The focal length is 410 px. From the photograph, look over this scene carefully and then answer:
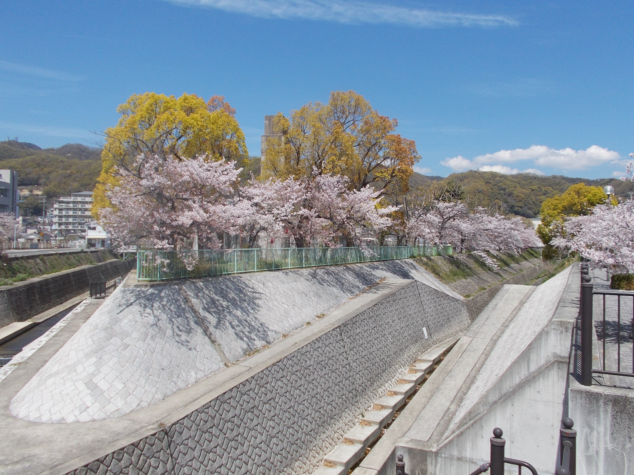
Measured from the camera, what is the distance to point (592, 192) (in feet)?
136

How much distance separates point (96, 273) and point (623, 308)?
35.3m

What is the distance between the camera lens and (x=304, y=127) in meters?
23.3

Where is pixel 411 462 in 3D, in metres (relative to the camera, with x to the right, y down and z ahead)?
(1.61, 3.84, 7.01)

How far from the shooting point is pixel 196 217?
12.9 m

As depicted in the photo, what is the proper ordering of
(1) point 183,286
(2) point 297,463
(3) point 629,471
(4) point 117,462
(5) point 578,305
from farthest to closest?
(1) point 183,286 > (2) point 297,463 > (5) point 578,305 > (4) point 117,462 > (3) point 629,471

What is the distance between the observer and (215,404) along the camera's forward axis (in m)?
7.83

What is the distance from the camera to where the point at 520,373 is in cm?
634

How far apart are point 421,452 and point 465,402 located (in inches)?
97.1

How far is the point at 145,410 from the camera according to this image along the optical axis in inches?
324

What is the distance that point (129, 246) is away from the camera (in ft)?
45.2

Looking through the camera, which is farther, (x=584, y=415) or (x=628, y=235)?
(x=628, y=235)

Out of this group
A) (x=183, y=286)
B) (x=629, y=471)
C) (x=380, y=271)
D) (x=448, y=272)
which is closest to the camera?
(x=629, y=471)

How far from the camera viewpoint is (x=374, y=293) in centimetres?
1867

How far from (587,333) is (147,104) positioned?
20.7 metres

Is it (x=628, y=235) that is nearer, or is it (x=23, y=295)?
(x=628, y=235)

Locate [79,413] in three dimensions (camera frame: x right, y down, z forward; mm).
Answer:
(-4402, 3270, 7786)

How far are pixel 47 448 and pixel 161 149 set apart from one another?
10.0 metres

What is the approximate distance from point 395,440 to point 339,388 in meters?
2.84

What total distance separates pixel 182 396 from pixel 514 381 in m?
6.53

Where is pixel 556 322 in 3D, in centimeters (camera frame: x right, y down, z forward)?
(358, 126, 605)

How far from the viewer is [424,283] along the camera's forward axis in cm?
2137

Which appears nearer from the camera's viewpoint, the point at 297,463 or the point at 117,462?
the point at 117,462
